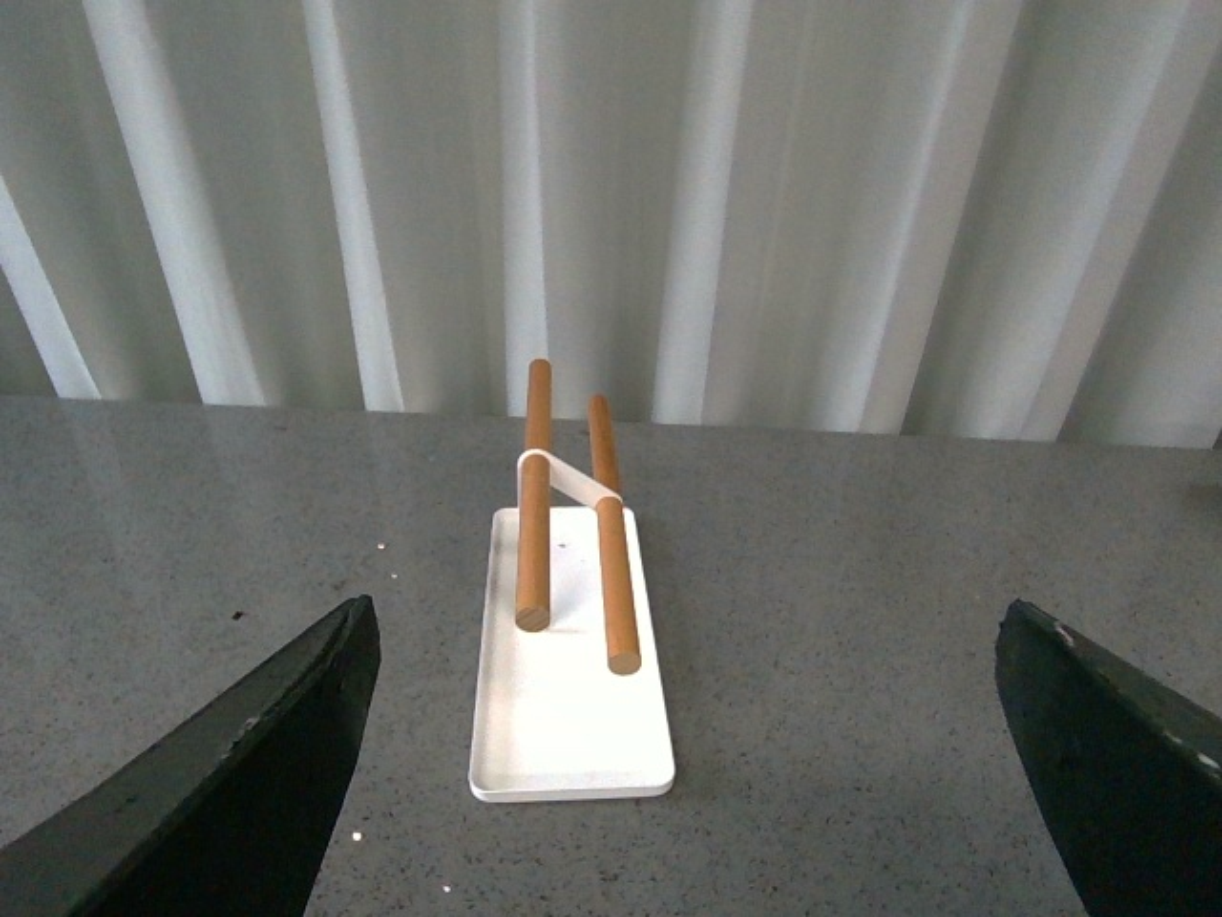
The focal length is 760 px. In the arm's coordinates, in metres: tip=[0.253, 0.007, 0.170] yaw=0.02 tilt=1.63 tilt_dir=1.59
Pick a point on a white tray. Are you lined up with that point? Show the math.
White tray: at (566, 730)
Going straight down, the gripper lands: below the image
Gap right in the image ≈ -0.026 m
Gap up in the image ≈ 0.228 m
Image right, in the arm's axes = (cos(yaw), sin(yaw)) = (cos(0.02), sin(0.02)) = (1.000, 0.020)
Image up, in the arm's axes = (-sin(yaw), cos(yaw)) = (-0.020, 1.000)
Move = gap right × image right + gap up × image up = -0.026 × (1.000, 0.020) + 0.228 × (-0.020, 1.000) = (-0.031, 0.227) m
Target = tip + move = (0.253, 0.007) + (-0.031, 0.227) = (0.222, 0.234) m
Distance to move = √((-0.031)² + 0.227²) = 0.229 m
Lined up (within 0.02 m)? 0.229 ≥ 0.02, so no
